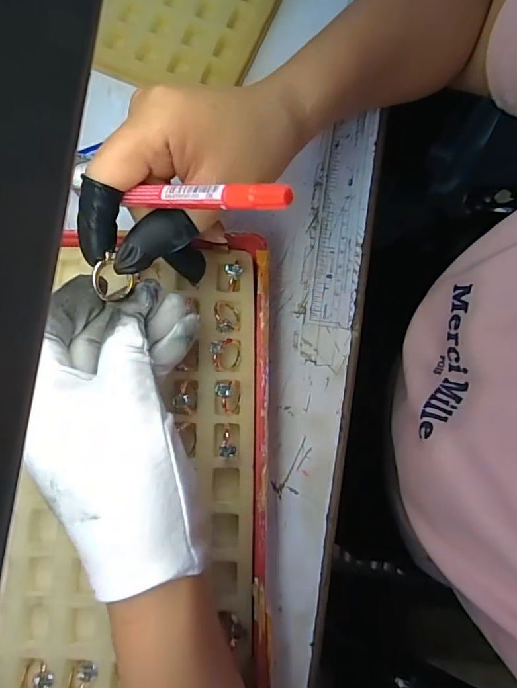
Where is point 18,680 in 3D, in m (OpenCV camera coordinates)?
(-0.129, 0.180, 0.244)

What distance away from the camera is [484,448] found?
0.253m

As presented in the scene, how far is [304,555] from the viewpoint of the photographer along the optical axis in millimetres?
280

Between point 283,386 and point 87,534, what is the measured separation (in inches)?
6.21

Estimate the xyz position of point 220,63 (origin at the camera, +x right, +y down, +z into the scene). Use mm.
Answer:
(-26, -196, 303)

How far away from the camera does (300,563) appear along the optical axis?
280 mm

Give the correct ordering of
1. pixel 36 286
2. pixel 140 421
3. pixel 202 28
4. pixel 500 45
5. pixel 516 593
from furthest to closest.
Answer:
1. pixel 36 286
2. pixel 202 28
3. pixel 500 45
4. pixel 516 593
5. pixel 140 421

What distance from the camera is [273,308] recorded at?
29.7cm

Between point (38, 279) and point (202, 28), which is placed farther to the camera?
point (38, 279)

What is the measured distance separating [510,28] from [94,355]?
0.973 ft

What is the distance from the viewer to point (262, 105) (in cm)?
19.9

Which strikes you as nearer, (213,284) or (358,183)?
(213,284)

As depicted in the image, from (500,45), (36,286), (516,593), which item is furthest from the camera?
(36,286)

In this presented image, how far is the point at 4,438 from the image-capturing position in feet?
1.127

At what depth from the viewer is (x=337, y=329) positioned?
29.9cm

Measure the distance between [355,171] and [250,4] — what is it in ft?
0.467

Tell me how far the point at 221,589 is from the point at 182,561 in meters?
0.110

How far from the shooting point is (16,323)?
375 millimetres

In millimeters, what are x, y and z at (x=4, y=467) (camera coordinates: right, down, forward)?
(-193, 93, 334)

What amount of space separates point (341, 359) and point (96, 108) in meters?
0.254

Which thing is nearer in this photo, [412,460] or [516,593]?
[516,593]

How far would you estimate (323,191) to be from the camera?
0.310 metres

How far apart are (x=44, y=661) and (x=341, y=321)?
0.842 feet
